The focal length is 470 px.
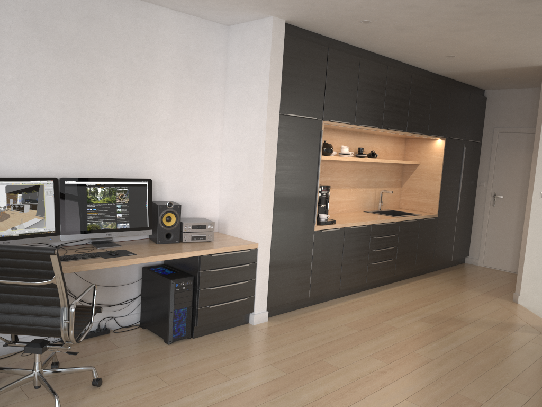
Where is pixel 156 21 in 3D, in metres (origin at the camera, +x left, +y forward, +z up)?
(0.94, 3.88, 1.50)

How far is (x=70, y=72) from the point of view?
136 inches

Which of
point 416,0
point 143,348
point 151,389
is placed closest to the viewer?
point 151,389

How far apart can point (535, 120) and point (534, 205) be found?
2.01 meters

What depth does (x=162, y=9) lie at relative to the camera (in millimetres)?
3901

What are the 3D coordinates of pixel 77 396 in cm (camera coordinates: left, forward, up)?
(119, 289, -119)

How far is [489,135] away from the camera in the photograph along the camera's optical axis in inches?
282

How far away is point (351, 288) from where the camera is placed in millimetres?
5363

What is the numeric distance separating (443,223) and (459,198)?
1.77 ft

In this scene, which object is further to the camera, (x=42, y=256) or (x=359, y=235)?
(x=359, y=235)

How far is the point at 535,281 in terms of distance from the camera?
5.40 metres

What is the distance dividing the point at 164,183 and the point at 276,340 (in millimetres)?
1657

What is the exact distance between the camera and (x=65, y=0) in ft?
11.0

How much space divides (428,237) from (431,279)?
1.88 feet

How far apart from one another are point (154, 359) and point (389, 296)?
2.95 meters

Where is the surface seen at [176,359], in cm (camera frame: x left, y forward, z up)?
(70, 348, -115)

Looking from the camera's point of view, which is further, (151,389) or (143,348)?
(143,348)

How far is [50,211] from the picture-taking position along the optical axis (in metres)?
3.36

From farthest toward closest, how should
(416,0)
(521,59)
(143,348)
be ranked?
(521,59), (143,348), (416,0)

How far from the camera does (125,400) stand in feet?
9.45

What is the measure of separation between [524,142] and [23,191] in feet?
21.3

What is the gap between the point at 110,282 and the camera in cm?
388

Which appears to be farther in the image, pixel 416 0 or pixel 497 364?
pixel 497 364
